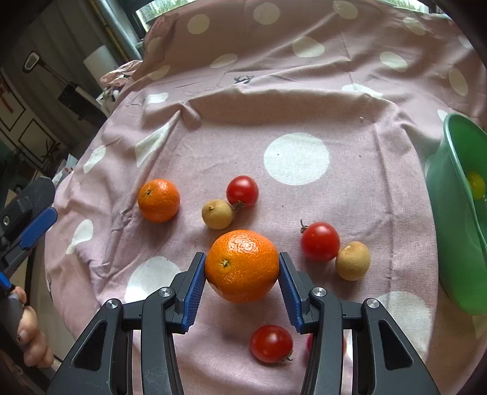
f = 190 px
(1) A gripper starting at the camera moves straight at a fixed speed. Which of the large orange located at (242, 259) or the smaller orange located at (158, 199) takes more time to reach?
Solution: the smaller orange
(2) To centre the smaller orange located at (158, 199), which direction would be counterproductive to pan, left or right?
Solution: right
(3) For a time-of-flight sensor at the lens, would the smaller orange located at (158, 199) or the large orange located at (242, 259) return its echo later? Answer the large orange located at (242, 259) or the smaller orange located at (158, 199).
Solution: the smaller orange
